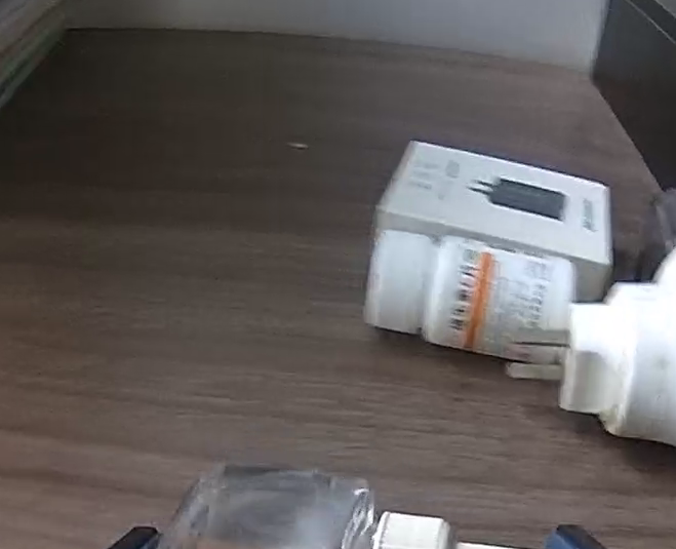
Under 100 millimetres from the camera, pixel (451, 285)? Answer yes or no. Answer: No
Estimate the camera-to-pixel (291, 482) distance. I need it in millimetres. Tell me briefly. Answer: 132 millimetres, roughly.
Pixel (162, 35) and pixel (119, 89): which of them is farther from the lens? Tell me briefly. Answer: Pixel (162, 35) is deeper.
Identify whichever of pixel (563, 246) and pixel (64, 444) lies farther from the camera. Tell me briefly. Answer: pixel (563, 246)
